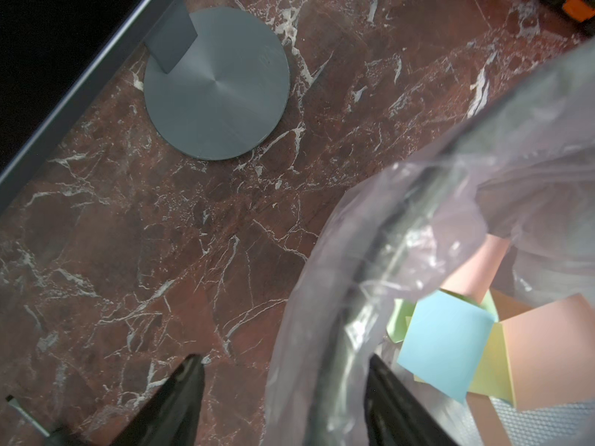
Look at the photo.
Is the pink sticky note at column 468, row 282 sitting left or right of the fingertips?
Right.
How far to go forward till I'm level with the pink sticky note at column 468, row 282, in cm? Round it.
10 cm.
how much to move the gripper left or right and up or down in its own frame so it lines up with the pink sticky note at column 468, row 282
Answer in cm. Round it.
Right by 15 cm and down by 5 cm.
